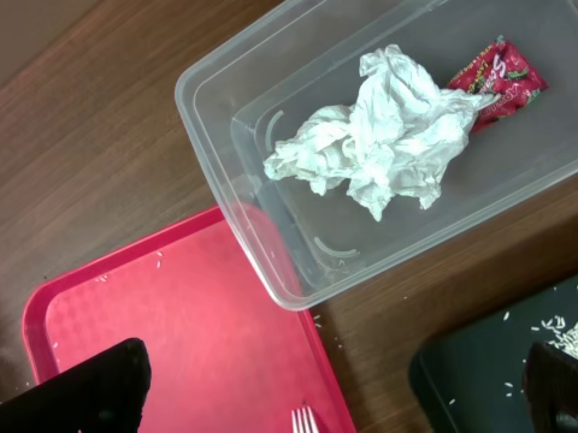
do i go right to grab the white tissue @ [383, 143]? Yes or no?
Yes
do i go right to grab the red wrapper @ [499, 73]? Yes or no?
Yes
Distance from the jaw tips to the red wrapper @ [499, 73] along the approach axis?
In the pointing direction, the distance still to close between the jaws and the red wrapper @ [499, 73] is 10.0 inches.
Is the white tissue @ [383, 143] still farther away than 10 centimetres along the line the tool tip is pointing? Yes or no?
Yes
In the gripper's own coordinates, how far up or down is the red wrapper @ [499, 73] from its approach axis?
The TCP, moving up or down in the gripper's own frame to center on the red wrapper @ [499, 73], needs to go 1.8 inches up.
